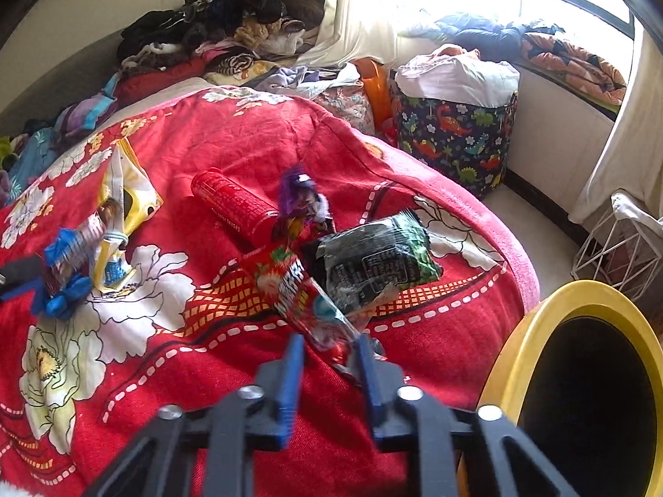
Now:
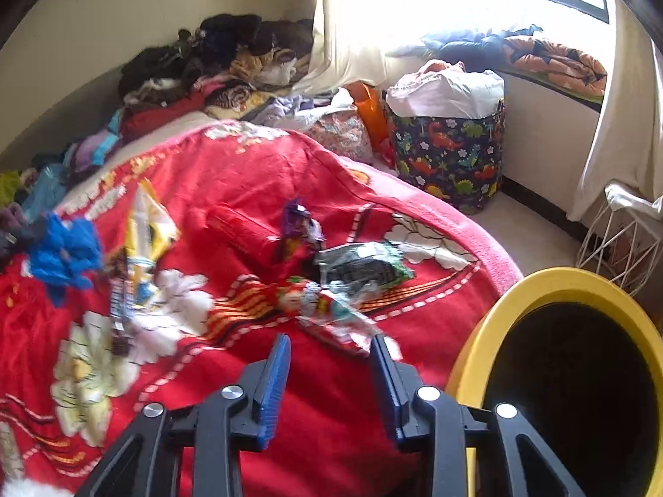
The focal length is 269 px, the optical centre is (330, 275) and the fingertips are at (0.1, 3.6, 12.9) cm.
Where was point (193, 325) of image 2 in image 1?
[169, 317]
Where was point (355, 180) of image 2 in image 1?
[370, 153]
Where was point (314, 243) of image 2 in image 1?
[321, 222]
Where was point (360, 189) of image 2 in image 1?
[375, 163]
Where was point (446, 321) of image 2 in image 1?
[471, 331]
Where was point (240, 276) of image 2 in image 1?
[230, 261]
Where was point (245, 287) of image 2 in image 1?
[235, 274]
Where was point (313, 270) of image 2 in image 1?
[317, 262]
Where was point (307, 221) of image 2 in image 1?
[313, 195]
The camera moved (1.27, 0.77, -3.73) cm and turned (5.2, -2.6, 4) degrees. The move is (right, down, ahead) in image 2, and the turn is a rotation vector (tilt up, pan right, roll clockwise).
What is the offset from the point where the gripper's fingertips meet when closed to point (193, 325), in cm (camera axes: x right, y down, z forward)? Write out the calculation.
In image 1: (169, 317)
Lens distortion: large, but it mostly cancels out here
With the camera's turn undone = (169, 317) rotated by (-5.2, 2.6, -4) degrees = (186, 352)
Shift in y = 352 - 325 = 27 px
Pixels from centre = 352 - 275 = 77 px
Depth = (focal length · move down - pixels from centre · move ahead) / shift = (269 · 0.77 - 77 · (-3.73)) / 27 = (207.13 - (-287.21)) / 27 = 494.34 / 27 = 18.3 cm
Right of the camera ≈ -10.4 cm
Down from the camera ≈ 3.8 cm
Offset = (right, down, depth) - fingertips = (-10.4, 3.8, 18.3) - (0.1, 3.6, 12.9) = (-10.5, 0.2, 5.4) cm
Is that point where the fingertips would close? no
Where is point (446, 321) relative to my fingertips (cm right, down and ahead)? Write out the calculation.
In image 1: (471, 331)
Lens distortion: too large to triangulate
Depth ≈ 17.3 cm
Right of the camera ≈ 8.1 cm
Down from the camera ≈ 3.2 cm
Offset = (right, down, depth) - fingertips = (8.1, 3.2, 17.3) - (0.1, 3.6, 12.9) = (8.0, -0.4, 4.4) cm
Is that point where the fingertips would close? no
